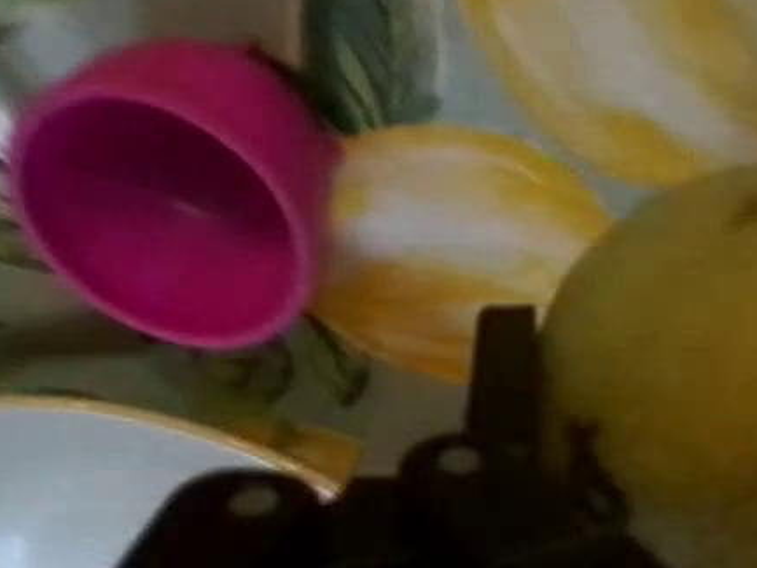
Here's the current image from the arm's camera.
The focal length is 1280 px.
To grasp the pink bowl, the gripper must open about 5.9 cm.
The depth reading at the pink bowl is 25.5 cm.
